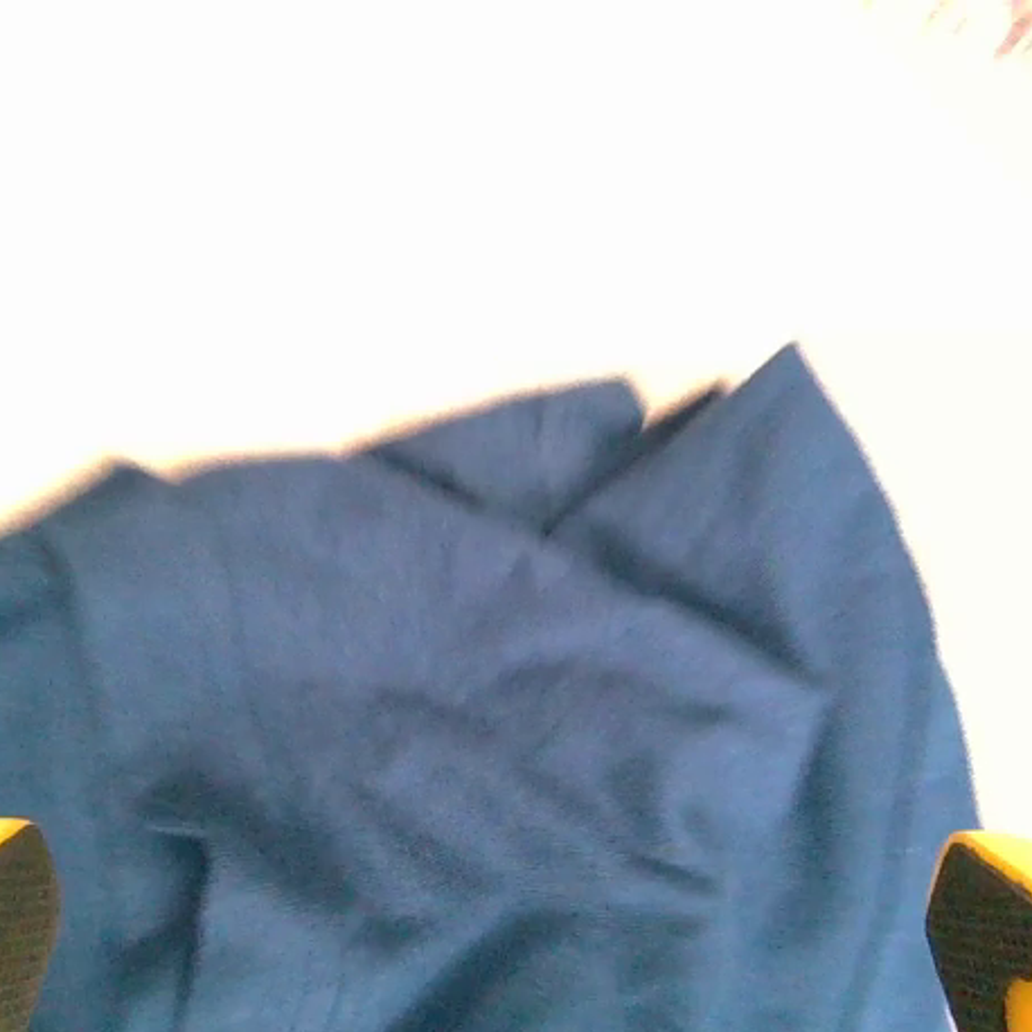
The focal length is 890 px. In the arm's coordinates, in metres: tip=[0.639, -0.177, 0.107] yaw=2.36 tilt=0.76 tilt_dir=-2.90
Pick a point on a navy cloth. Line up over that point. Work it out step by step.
Navy cloth: at (510, 742)
Spot straight below the gripper: (315, 804)
Error right in the picture ~ 0.037 m
Error up in the picture ~ 0.010 m
Picture right, in the arm's axes = (cos(yaw), sin(yaw)) = (cos(2.36), sin(2.36)) = (-0.710, 0.704)
Picture up, in the arm's axes = (-sin(yaw), cos(yaw)) = (-0.704, -0.710)
Move = error right * picture right + error up * picture up = 0.037 * (-0.710, 0.704) + 0.010 * (-0.704, -0.710) = (-0.033, 0.019) m
New position = tip + move = (0.639, -0.177) + (-0.033, 0.019) = (0.606, -0.158) m
Distance to move = sqrt((-0.033)**2 + 0.019**2) = 0.038 m
Lined up before moving (within 0.02 m)? 0.038 >= 0.02, so no
